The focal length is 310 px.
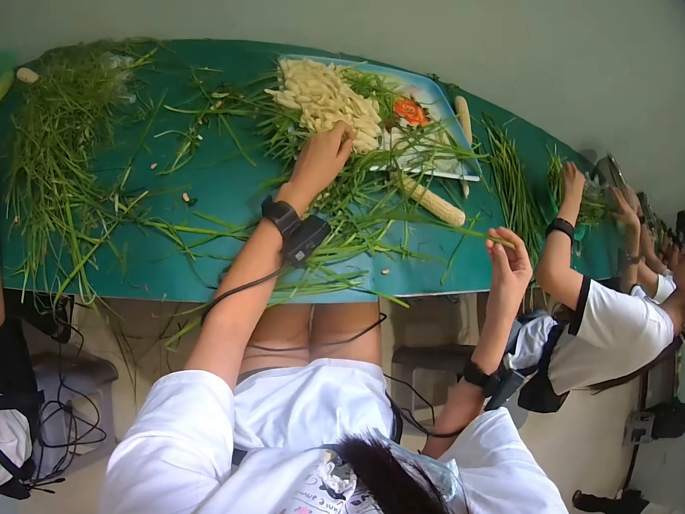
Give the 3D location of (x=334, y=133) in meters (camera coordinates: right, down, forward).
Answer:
(-0.009, -0.190, 0.446)

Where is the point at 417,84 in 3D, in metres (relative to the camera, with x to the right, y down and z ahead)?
(0.215, -0.451, 0.706)

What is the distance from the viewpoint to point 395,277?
51.0cm

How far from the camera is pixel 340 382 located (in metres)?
0.497

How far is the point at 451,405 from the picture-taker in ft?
1.346

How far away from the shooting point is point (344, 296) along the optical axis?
1.532 feet

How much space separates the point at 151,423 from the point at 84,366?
30.60 inches

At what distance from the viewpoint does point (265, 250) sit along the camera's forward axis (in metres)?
0.391

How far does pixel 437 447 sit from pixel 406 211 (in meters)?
0.393

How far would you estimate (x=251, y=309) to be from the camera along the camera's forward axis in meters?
0.367

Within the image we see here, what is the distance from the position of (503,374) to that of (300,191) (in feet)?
1.287

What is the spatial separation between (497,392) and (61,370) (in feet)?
3.199

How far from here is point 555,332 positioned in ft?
2.153

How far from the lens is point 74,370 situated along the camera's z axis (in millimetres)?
566

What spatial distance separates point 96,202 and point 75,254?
0.091 metres

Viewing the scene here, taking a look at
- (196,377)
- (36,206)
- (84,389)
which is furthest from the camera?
(84,389)

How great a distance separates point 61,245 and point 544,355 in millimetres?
1057

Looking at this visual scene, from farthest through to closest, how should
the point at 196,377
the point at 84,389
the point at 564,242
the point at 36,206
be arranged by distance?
the point at 84,389 → the point at 564,242 → the point at 36,206 → the point at 196,377

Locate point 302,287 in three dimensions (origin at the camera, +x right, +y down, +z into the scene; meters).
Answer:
(-0.058, 0.044, 0.442)

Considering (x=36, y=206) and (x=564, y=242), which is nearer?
(x=36, y=206)

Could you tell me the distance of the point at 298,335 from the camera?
0.586 meters

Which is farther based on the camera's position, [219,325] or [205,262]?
[205,262]

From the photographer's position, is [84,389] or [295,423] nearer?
[295,423]
